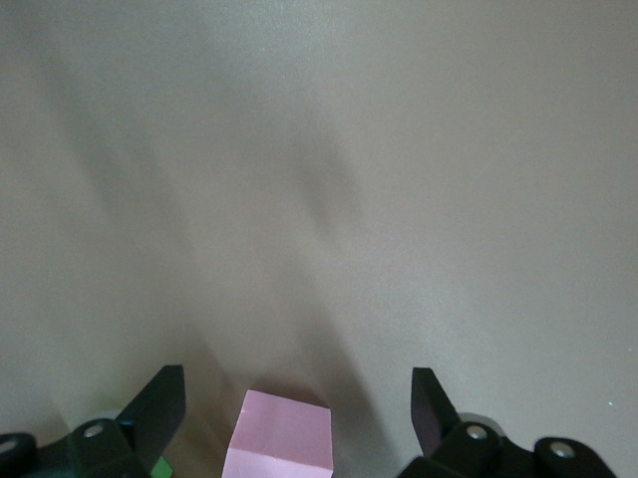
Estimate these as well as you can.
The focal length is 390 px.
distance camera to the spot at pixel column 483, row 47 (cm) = 23.3
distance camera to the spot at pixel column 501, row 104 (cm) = 23.9
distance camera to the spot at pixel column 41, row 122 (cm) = 24.0
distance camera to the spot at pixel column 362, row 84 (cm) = 23.7
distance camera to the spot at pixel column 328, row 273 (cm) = 25.9
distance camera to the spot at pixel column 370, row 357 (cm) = 27.2
